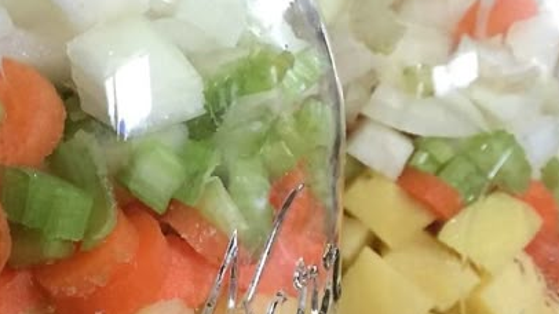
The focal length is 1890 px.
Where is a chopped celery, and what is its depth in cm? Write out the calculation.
Location: (88, 181)
Endpoints: (72, 135), (103, 238)
Apparent size = sqrt((103 - 72)**2 + (238 - 135)**2) = 108 px
Physical size ~ 1.7 cm
Distance = focal length * physical size / apparent size = 1890 * 1.7 / 108 = 29.8 cm
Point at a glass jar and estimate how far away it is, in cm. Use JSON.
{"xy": [55, 281], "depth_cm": 28.7}
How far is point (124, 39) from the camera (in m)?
0.293
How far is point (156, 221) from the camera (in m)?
0.293
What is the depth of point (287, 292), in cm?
31.8
